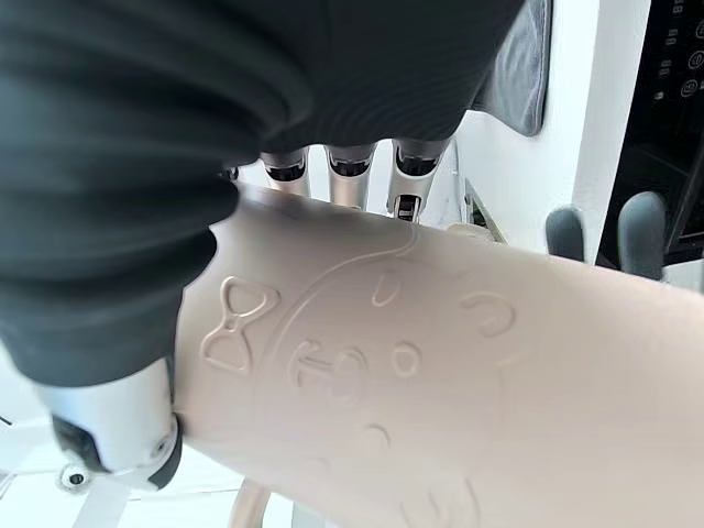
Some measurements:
Prompt: Which is nearest the camera out of pixel [400, 257] and pixel [458, 59]?
Response: pixel [458, 59]

Prompt: So how far away from us is pixel [149, 465] in this picture? Measure in centimeters.
Response: 8.3

Prompt: I need the actual distance from pixel [447, 327] to pixel [458, 59], not the on-screen one. Measure in centimeters.
Response: 5.7

Prompt: Checking: how far is pixel [447, 327] from my camera right now? Measure in centimeters.
Response: 8.7

Prompt: Estimate the camera's range to pixel [592, 329]. Measure in centimeters.
Response: 8.2

Prompt: What's the depth to pixel [672, 490]? Measure in centimeters.
Response: 6.9

Prompt: How far does the camera sit from pixel [355, 304]? Measure in centimeters.
Response: 9.0

